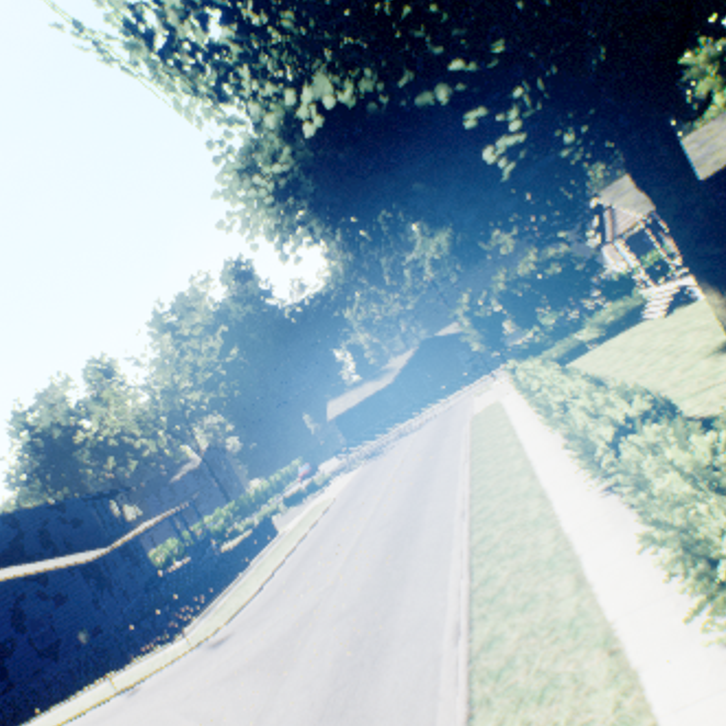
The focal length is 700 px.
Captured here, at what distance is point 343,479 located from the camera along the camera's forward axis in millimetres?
50840

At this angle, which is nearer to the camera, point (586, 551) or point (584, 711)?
point (584, 711)

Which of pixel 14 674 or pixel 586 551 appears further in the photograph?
pixel 14 674

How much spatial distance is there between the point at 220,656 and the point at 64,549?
2814 cm

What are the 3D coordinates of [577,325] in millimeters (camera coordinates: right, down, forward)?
(14970, -2562, 53216)

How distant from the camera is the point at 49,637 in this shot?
41.4 m

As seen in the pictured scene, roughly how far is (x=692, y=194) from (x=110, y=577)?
34.8 meters

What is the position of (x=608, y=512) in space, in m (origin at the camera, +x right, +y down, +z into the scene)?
(4.14, 2.62, 12.83)

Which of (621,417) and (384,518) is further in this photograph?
(384,518)

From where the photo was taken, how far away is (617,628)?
871cm

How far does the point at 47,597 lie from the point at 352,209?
26117 millimetres

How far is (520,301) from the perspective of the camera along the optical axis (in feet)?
173

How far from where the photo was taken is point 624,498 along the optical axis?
39.9ft

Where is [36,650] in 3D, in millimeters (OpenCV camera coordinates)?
(-16096, 14147, 32215)

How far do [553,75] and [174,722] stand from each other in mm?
15665

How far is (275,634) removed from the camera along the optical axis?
17.9m

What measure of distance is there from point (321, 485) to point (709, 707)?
50840 millimetres

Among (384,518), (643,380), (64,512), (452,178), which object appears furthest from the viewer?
(64,512)

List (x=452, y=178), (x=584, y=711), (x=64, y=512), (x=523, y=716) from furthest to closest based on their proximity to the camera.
1. (x=64, y=512)
2. (x=452, y=178)
3. (x=523, y=716)
4. (x=584, y=711)

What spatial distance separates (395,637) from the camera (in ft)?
42.2

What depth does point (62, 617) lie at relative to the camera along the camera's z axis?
3264cm

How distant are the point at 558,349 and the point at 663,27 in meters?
24.9

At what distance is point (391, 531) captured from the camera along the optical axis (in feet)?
73.7
